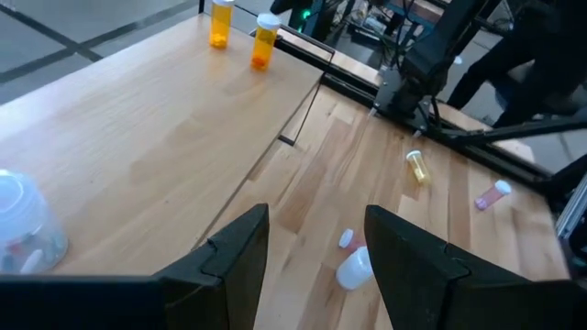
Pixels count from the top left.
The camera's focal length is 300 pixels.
Query: how far up or down should you move the gripper, in its own frame, to line up on the orange medicine bottle located at [268, 21] (cm)? Roughly is fine.
Result: up by 10
Query: how far up or down should you move the gripper, in its own frame, to line up on the white bottle located at [355, 270] (cm)? Roughly is fine.
Result: down by 18
Query: Is the orange medicine bottle located at [268, 21] to the gripper's left or to its right?
Result: left
